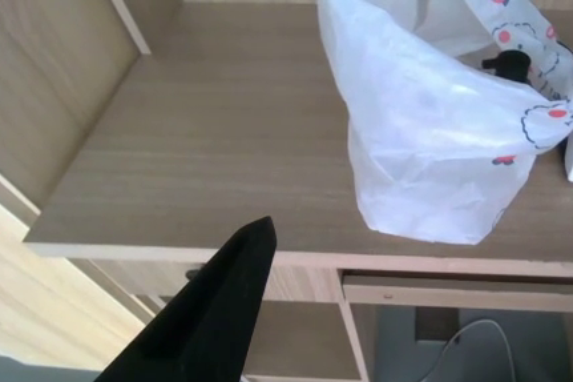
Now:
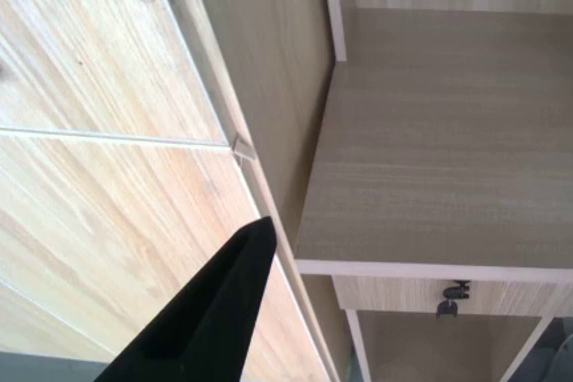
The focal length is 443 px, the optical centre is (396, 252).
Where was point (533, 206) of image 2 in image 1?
[275, 191]
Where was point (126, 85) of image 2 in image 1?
out of view
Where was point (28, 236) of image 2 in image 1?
out of view
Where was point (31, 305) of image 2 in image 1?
out of view
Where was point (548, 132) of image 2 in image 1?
[321, 120]
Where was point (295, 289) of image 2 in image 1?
[93, 275]
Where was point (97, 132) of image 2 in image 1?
out of view
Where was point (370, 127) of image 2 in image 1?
[148, 117]
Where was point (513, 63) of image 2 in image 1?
[317, 54]
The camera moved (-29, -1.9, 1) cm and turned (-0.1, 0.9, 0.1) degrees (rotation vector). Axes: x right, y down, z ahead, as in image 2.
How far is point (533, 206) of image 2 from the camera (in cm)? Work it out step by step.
Match in image 1: (275, 191)
Lens distortion: small
Corrected for the turn = (275, 191) rotated by (0.1, -0.9, -0.1) degrees = (267, 190)
Shift in x = 267 − 533 = -266 px
Pixels from centre = 267 − 396 = -129 px
Depth = (focal length × move right − pixels from centre × move ahead) / shift = (443 × (-29) − (-129) × 1) / (-266) = (-12847 − (-129)) / (-266) = -12718 / (-266) = 47.8 cm
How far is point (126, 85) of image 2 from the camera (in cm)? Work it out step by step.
Match in image 1: out of view, so can't triangulate
Depth ≈ 32.5 cm
